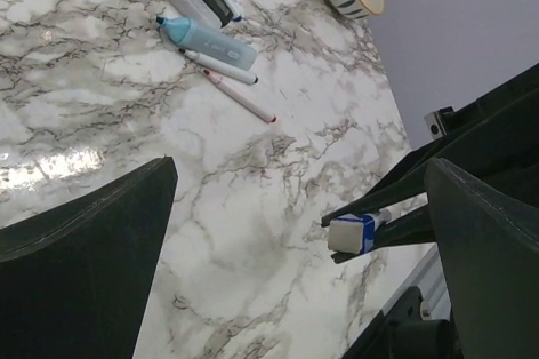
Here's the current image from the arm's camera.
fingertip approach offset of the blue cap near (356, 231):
0.8 cm.
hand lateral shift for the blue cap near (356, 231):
Right: 2.3 cm.
